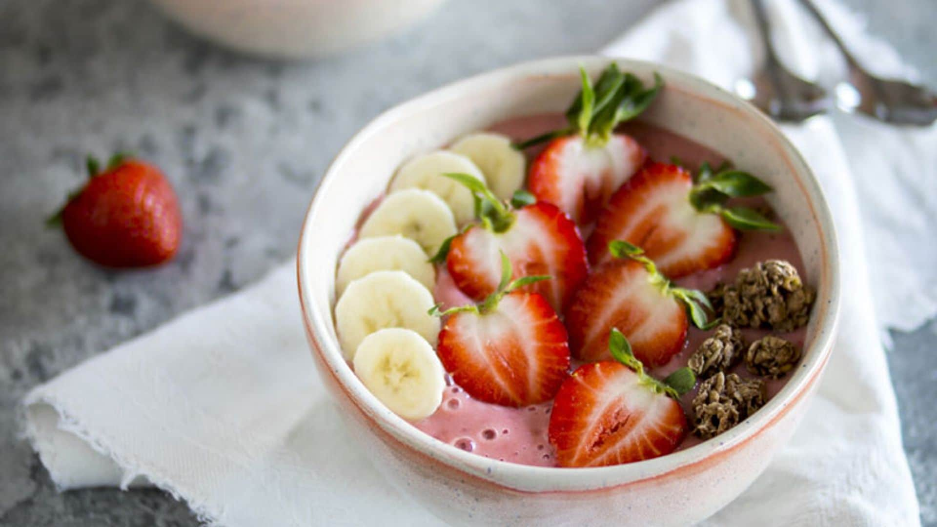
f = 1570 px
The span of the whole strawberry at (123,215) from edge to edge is 34 mm.
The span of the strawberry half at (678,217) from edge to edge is 30 mm.
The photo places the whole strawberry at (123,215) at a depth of 485 mm.
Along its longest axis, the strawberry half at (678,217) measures 50 mm.
